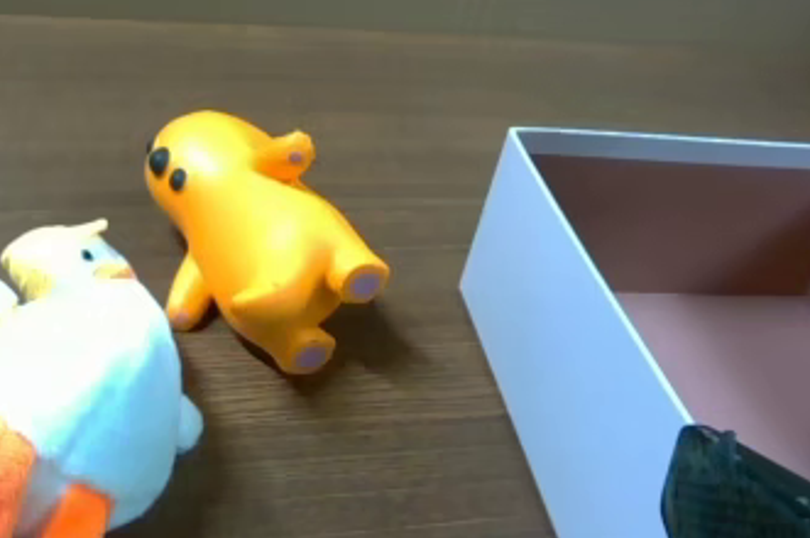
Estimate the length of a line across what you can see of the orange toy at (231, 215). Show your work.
Actual size ≈ 13.0 cm
Edges: (174, 120), (322, 365)
Size in pixels = sqrt((322 - 174)^2 + (365 - 120)^2) = 286 px
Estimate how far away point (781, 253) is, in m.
0.39
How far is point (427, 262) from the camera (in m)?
0.40
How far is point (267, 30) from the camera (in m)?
0.61
